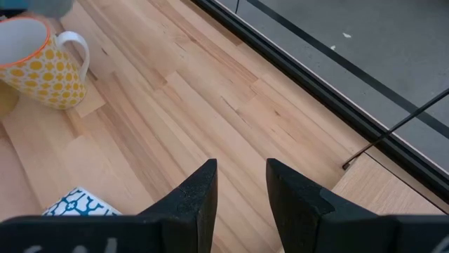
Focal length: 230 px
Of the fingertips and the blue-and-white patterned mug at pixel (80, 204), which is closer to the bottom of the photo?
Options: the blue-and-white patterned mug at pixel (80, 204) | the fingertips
the blue-and-white patterned mug at pixel (80, 204)
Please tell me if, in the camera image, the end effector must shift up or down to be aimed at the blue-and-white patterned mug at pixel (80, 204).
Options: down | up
down
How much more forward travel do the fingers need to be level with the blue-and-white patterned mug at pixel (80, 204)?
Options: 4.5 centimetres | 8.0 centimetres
8.0 centimetres
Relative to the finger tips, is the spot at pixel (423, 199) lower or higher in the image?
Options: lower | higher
lower
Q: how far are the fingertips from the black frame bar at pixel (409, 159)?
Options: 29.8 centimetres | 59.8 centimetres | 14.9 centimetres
29.8 centimetres
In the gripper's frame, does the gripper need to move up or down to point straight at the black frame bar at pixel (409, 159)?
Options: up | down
down
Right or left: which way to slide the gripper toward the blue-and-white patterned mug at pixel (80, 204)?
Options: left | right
left
